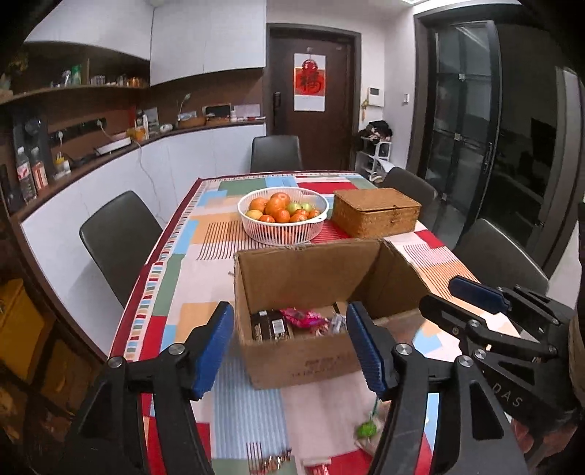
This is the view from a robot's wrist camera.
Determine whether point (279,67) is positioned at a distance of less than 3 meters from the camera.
yes

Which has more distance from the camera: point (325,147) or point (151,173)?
Looking at point (151,173) and point (325,147), the one further back is point (325,147).

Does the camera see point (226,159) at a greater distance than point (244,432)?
yes

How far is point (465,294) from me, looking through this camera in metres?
In this image, the depth of point (465,294) is roughly 0.14 meters.

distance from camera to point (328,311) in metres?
The scene depth at point (328,311) is 0.40 meters.

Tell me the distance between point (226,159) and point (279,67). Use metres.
The distance from point (226,159) to point (279,67) is 1.17 meters.

